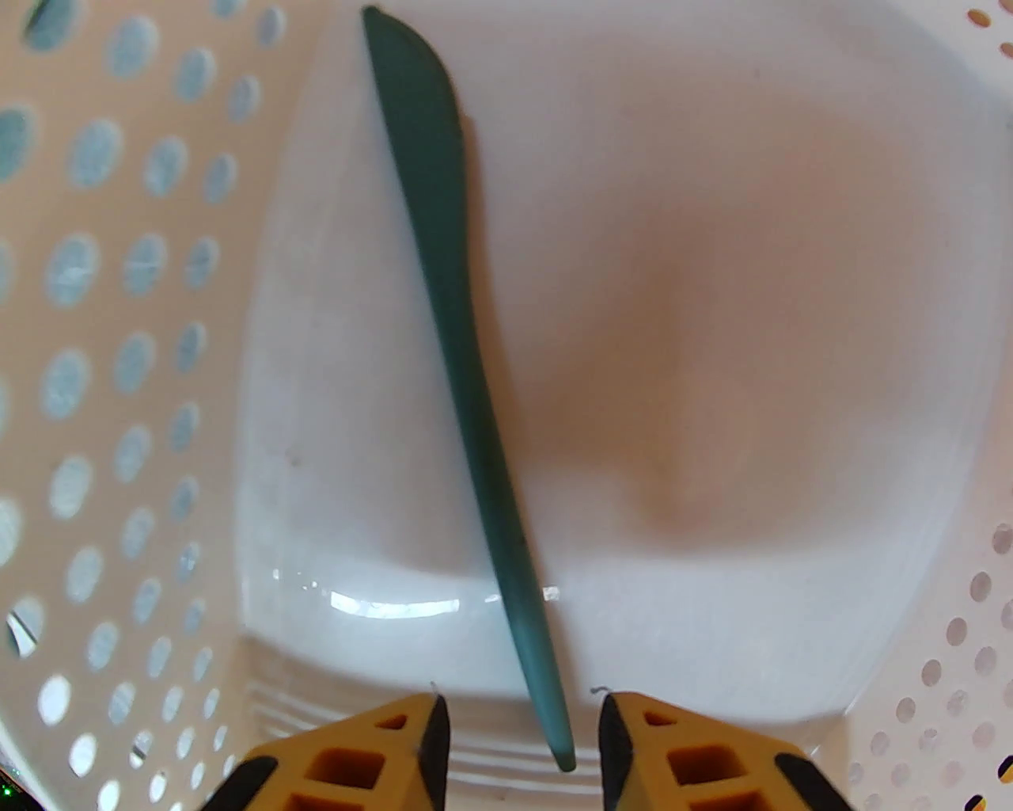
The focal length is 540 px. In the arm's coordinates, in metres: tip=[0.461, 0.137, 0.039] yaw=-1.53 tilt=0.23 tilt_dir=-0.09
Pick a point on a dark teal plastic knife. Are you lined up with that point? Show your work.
Dark teal plastic knife: at (459, 348)
Going straight down, the gripper lands at: (520, 626)
Offset right in the image ≈ -0.012 m
Offset up in the image ≈ 0.062 m
Image right, in the arm's axes = (cos(yaw), sin(yaw)) = (cos(-1.53), sin(-1.53)) = (0.041, -0.999)
Image up, in the arm's axes = (-sin(yaw), cos(yaw)) = (0.999, 0.041)
Move = offset right × image right + offset up × image up = -0.012 × (0.041, -0.999) + 0.062 × (0.999, 0.041) = (0.061, 0.015) m
Goal = tip + move = (0.461, 0.137) + (0.061, 0.015) = (0.522, 0.152) m
Length of the move = √(0.061² + 0.015²) = 0.063 m
Lined up (within 0.02 m)? 0.063 ≥ 0.02, so no
